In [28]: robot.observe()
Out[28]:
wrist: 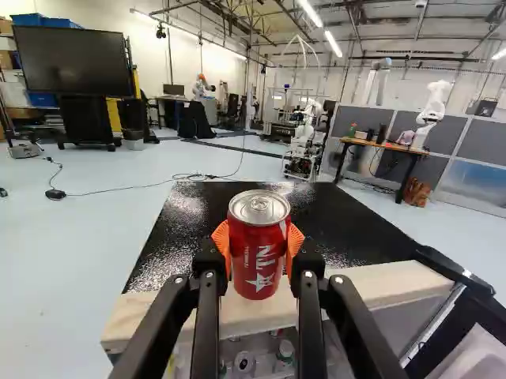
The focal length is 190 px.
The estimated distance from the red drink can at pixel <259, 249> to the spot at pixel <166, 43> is 7.88 metres.
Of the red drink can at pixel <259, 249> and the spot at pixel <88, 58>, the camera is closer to the red drink can at pixel <259, 249>.
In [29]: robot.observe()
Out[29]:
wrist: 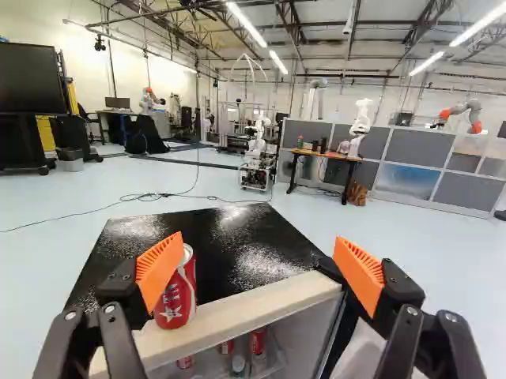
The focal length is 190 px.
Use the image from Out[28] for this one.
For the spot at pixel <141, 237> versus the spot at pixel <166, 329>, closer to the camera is the spot at pixel <166, 329>.
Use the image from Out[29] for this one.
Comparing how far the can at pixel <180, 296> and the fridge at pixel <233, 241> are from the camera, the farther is the fridge.
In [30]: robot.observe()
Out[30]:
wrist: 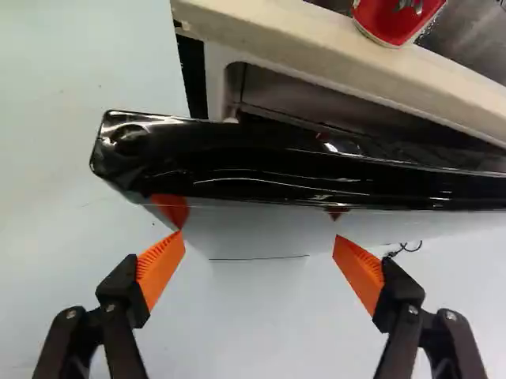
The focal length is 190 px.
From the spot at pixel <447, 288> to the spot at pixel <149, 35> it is 2.30 metres.
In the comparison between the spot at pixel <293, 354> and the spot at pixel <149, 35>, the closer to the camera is the spot at pixel <293, 354>.
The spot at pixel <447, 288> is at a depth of 1.00 metres.
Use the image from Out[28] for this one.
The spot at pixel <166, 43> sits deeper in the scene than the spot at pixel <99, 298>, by 4.74 metres.
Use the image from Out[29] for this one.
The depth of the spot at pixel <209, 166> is 4.43 metres.
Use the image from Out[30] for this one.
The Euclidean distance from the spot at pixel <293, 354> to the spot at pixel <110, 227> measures 0.89 metres.
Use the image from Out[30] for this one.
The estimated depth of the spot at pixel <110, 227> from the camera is 0.75 metres.
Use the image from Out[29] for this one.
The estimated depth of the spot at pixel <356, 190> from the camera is 3.07 metres.
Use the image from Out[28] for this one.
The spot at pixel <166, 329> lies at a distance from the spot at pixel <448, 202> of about 3.95 metres.
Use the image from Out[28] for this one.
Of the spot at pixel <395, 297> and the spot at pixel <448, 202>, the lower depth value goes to the spot at pixel <395, 297>.
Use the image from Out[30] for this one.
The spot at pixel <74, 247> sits 0.70 metres from the camera.
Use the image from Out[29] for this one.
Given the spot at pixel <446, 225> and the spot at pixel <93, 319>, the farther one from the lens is the spot at pixel <446, 225>.
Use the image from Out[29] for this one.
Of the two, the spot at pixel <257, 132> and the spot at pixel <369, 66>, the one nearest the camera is the spot at pixel <257, 132>.
